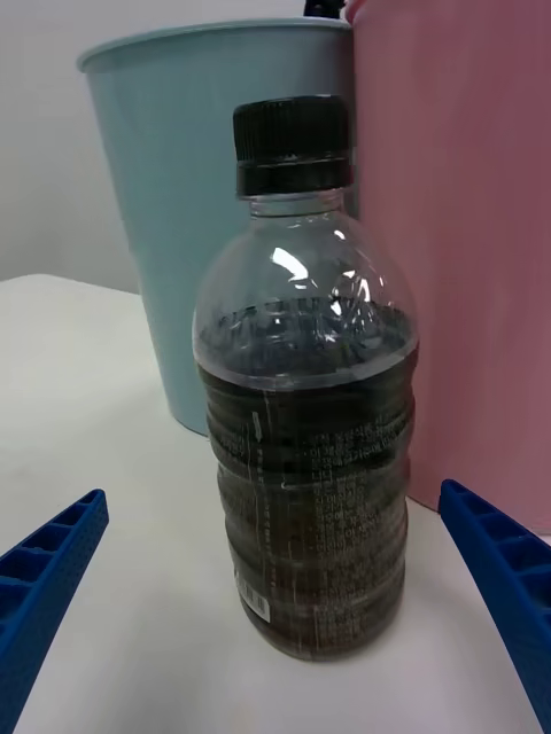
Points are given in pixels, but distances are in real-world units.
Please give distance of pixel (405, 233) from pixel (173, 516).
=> It's about 7.1 inches.
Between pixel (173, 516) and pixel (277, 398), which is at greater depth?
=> Pixel (173, 516) is the farther one.
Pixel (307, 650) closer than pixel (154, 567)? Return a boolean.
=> True
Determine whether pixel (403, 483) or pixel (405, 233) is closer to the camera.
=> Going with pixel (403, 483).
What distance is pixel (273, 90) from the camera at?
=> 7.9 inches from the camera.
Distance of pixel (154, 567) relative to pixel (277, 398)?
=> I'd say 5.6 inches.
